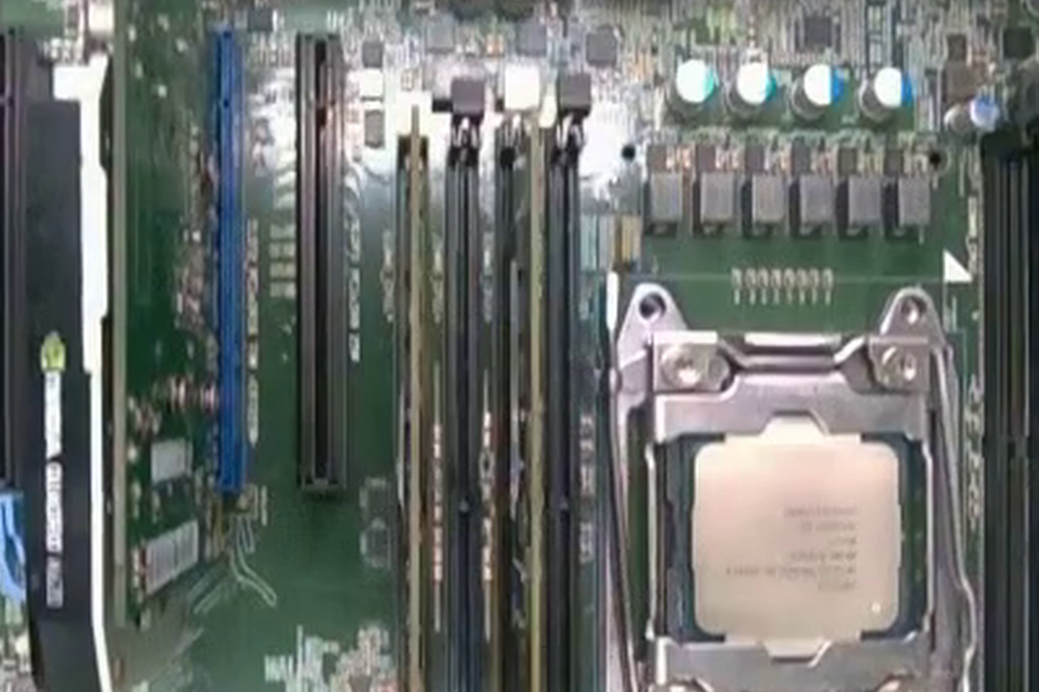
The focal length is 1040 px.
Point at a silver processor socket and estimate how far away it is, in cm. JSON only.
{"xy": [785, 534], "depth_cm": 20.9}
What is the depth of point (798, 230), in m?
0.216
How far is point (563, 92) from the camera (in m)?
0.195
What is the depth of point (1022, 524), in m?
0.219
